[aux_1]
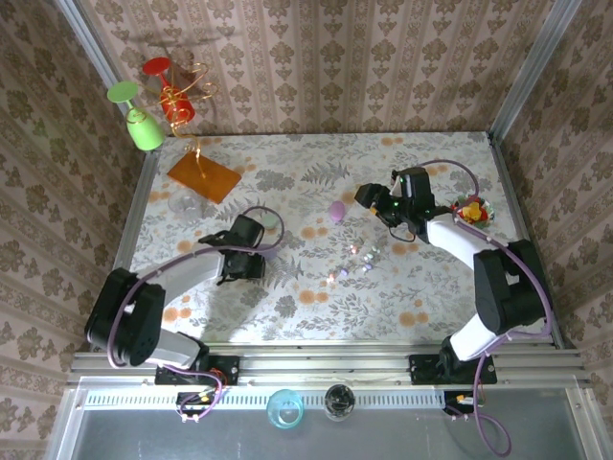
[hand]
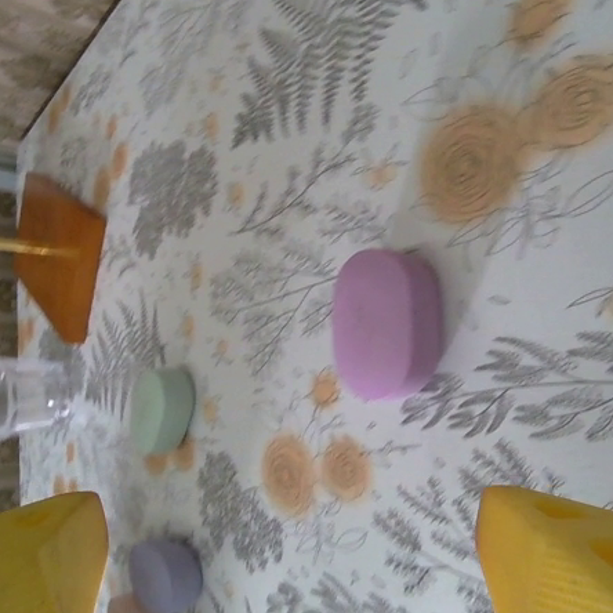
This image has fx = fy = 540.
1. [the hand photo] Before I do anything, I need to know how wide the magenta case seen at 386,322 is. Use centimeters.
4.4 centimetres
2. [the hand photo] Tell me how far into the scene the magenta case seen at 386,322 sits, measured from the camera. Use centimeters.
20.1 centimetres
